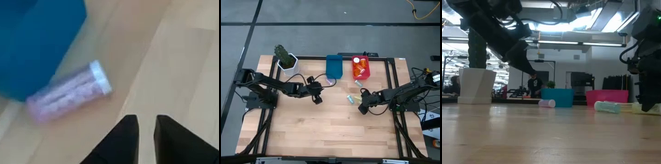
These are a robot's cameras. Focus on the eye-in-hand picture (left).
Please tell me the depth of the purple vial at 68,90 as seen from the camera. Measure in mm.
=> 221
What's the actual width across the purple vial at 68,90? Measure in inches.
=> 1.0
